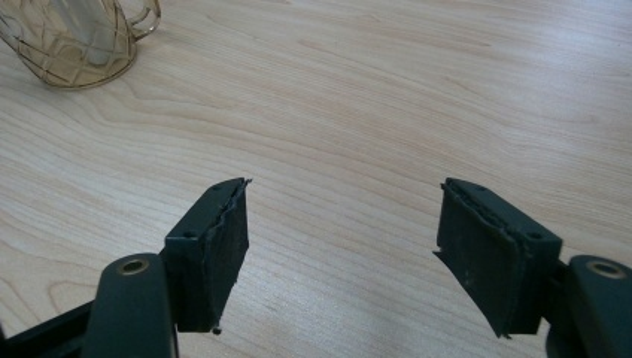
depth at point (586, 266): 63 mm
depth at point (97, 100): 218 mm
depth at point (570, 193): 176 mm
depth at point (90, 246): 156 mm
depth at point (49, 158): 188 mm
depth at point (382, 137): 199 mm
